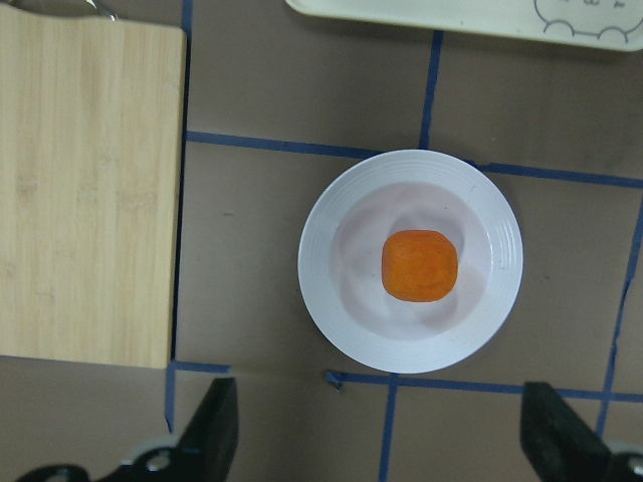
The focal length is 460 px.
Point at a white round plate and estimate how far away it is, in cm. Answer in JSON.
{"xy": [396, 191], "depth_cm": 46.3}
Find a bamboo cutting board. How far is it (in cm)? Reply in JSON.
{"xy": [92, 85], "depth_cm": 44.5}
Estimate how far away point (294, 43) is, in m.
0.45
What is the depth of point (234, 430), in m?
0.15
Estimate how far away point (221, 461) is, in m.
0.13
